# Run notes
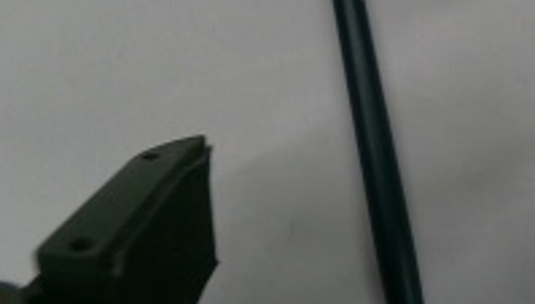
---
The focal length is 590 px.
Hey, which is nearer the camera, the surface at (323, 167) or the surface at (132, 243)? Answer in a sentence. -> Of the two, the surface at (323, 167) and the surface at (132, 243), the one nearest the camera is the surface at (132, 243).
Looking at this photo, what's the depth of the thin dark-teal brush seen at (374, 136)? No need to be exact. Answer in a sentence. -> The z-distance from the camera to the thin dark-teal brush seen at (374, 136) is 12 centimetres.
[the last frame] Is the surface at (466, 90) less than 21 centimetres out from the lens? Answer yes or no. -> Yes
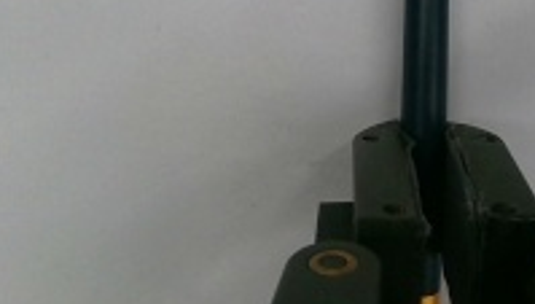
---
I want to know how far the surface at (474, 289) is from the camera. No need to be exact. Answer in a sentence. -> The surface at (474, 289) has a depth from the camera of 7 centimetres.
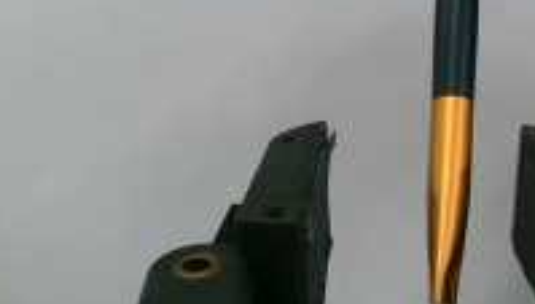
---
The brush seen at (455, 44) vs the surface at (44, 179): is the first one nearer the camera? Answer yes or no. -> Yes
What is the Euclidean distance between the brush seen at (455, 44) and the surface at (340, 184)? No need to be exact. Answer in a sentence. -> A string stretched from the brush seen at (455, 44) to the surface at (340, 184) would measure 14 centimetres.
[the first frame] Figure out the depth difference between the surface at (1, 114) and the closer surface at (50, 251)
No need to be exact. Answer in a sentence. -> The difference in camera distance, the surface at (1, 114) minus the surface at (50, 251), is 7 centimetres.
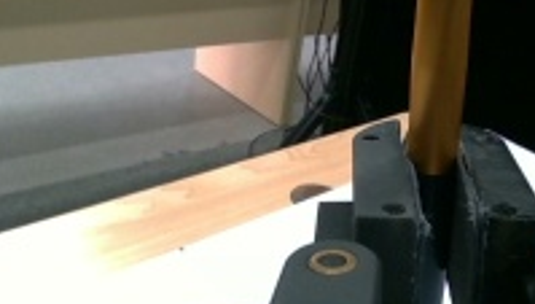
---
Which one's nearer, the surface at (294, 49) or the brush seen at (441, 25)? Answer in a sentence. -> Comparing the surface at (294, 49) and the brush seen at (441, 25), the smaller distance from the camera belongs to the brush seen at (441, 25).
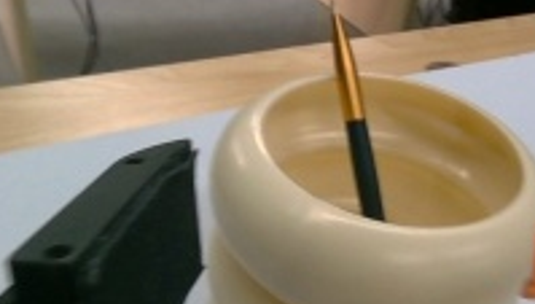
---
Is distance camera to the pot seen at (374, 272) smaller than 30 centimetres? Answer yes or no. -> Yes
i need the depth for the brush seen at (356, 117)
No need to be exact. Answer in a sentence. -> The brush seen at (356, 117) is at a depth of 19 centimetres.
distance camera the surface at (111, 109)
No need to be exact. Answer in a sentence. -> The surface at (111, 109) has a depth from the camera of 39 centimetres.
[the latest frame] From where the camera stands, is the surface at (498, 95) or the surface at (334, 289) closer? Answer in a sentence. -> Weighing the surface at (498, 95) against the surface at (334, 289) for camera distance, the nearer is the surface at (334, 289).
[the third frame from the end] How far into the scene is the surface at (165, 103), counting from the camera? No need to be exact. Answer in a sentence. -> The estimated depth of the surface at (165, 103) from the camera is 28 centimetres.
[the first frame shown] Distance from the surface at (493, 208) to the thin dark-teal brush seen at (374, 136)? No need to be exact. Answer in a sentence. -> The distance separating the thin dark-teal brush seen at (374, 136) and the surface at (493, 208) is roughly 3 centimetres.
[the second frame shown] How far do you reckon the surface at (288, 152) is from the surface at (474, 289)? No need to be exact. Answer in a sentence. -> Going straight from the surface at (288, 152) to the surface at (474, 289) covers 5 centimetres.
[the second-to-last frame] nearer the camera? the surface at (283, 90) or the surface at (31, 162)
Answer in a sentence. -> In the comparison between the surface at (283, 90) and the surface at (31, 162), the closer to the camera is the surface at (31, 162).
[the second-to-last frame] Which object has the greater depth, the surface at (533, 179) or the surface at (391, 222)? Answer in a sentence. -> Between the surface at (533, 179) and the surface at (391, 222), the object deeper in the scene is the surface at (533, 179).
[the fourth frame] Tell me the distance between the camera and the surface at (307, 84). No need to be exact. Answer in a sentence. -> The z-distance from the camera to the surface at (307, 84) is 211 centimetres.
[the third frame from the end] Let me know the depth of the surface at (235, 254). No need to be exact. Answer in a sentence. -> The photo places the surface at (235, 254) at a depth of 8 centimetres.
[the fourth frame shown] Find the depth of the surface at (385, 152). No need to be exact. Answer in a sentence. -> From the lens, the surface at (385, 152) is about 10 centimetres away.
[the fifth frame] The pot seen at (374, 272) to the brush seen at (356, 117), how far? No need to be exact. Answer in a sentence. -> Taking depth into account, the pot seen at (374, 272) and the brush seen at (356, 117) are 7 centimetres apart.
